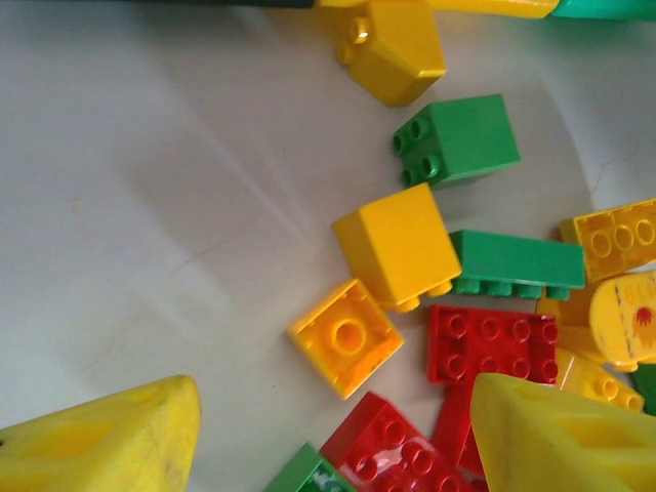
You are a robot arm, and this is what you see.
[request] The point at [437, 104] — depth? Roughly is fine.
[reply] Around 6 inches.
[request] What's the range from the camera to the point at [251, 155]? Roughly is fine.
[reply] Around 7 inches.
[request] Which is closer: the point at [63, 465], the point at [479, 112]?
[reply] The point at [63, 465].
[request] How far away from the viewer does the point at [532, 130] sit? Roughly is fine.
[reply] Around 9 inches.
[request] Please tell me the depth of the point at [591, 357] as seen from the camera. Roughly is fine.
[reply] Around 7 inches.
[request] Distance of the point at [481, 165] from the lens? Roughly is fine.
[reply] Around 7 inches.
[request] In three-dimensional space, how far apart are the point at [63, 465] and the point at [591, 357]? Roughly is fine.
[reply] Around 8 inches.
